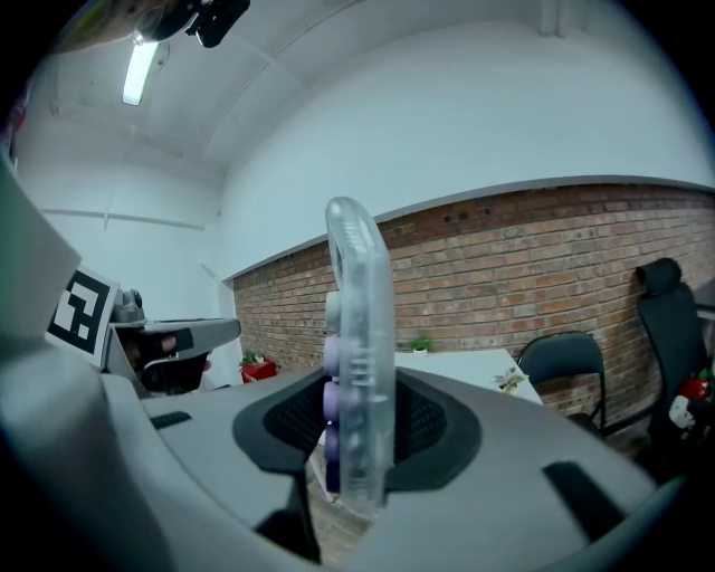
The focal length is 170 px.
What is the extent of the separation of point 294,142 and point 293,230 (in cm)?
74.8

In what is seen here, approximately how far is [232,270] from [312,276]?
104.2cm

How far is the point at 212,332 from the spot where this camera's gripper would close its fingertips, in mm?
133

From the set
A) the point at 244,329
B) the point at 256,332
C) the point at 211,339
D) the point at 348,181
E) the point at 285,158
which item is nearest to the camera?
the point at 211,339

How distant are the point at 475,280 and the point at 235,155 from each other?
290.4 cm

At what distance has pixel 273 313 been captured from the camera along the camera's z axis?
1356mm

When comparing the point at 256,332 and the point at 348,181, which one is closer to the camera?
the point at 348,181

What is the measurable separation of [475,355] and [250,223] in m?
1.795

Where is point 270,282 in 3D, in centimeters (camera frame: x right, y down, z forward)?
(-74.7, -1.6, 136.5)

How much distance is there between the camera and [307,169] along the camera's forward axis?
0.937 metres

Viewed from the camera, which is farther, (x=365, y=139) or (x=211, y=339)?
(x=365, y=139)

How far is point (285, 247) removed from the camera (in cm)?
104.1

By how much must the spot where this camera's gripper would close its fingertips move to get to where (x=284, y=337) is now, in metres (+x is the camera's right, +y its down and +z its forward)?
(-0.592, 0.390, 1.179)

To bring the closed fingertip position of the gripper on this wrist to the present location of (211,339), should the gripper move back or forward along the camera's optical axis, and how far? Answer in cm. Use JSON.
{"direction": "forward", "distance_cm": 2.0}

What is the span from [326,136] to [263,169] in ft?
2.467

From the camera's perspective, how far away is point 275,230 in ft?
3.603

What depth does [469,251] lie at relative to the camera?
25.76 inches

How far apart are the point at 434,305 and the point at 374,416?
753mm

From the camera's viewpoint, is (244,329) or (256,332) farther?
(244,329)

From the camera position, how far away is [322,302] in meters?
1.068

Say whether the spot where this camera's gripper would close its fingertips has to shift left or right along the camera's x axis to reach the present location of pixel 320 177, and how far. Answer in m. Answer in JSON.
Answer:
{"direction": "left", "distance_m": 0.213}

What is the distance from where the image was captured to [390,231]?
83.5 centimetres

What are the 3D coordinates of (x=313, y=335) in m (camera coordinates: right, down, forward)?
(-0.303, 0.357, 1.114)

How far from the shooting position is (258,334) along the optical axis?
150.8 centimetres

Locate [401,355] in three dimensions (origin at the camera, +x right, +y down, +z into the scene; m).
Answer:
(0.215, 0.350, 0.771)

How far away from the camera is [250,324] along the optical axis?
5.209ft

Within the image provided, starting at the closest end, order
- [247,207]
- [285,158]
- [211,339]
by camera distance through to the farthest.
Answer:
1. [211,339]
2. [285,158]
3. [247,207]
